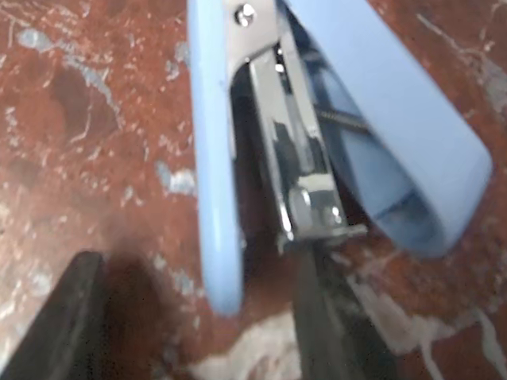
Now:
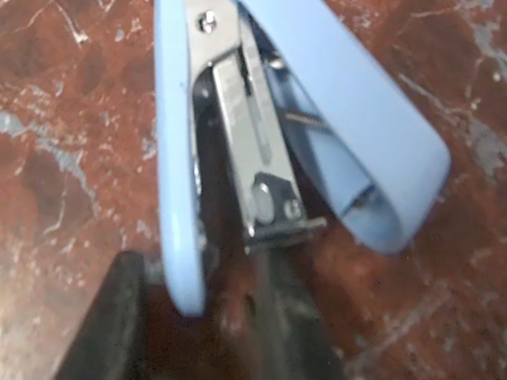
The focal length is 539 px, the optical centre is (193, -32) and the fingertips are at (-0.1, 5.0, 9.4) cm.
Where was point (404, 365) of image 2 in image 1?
[407, 275]
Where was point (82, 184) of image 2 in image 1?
[107, 100]
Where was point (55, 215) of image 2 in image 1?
[81, 125]
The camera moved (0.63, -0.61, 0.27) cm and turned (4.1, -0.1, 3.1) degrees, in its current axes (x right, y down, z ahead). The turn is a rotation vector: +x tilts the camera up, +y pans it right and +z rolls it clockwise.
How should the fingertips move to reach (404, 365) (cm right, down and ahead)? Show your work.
In image 1: (407, 275)
Lens distortion: small
Without the rotation = (407, 275) rotated by (-4.1, 0.1, -3.1) degrees = (436, 316)
Disparity in y = 316 − 365 = -49 px
Pixels from centre = 316 − (-32) = 348 px
Depth = (focal length × move down − pixels from centre × move ahead) / disparity = (539 × (-0.61) − 348 × 0.27) / (-49) = (-328.79 − 93.96) / (-49) = -422.75 / (-49) = 8.6 cm
Right of the camera ≈ 3.4 cm
Down from the camera ≈ 6.0 cm
Offset = (right, down, depth) − fingertips = (3.4, 6.0, 8.6) − (-0.1, 5.0, 9.4) = (3.5, 1.0, -0.8) cm
If I closed now, would that point be between the fingertips? maybe
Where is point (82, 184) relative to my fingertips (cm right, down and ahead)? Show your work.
In image 1: (107, 100)
Lens distortion: small, but non-square pixels can throw off triangulation
Depth by eye ≈ 11.1 cm
Right of the camera ≈ -2.3 cm
Down from the camera ≈ 4.2 cm
Offset = (right, down, depth) − fingertips = (-2.3, 4.2, 11.1) − (-0.1, 5.0, 9.4) = (-2.2, -0.8, 1.7) cm
If I closed now, would that point be between the fingertips? no
